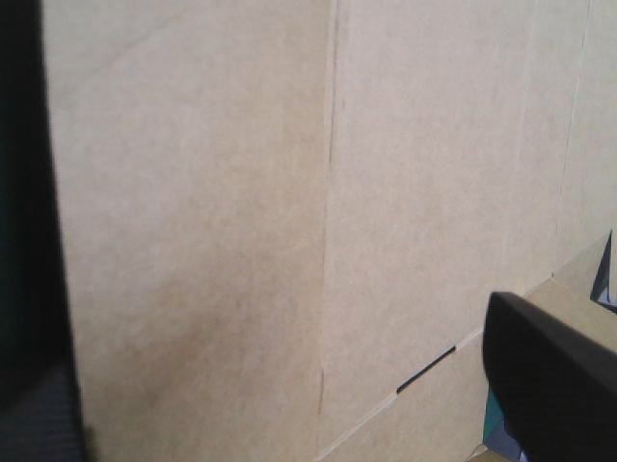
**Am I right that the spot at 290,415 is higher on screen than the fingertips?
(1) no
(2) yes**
1

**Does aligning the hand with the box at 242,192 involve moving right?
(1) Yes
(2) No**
2

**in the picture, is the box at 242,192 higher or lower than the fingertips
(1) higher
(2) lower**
1

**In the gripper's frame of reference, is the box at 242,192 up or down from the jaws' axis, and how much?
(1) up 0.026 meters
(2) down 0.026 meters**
1

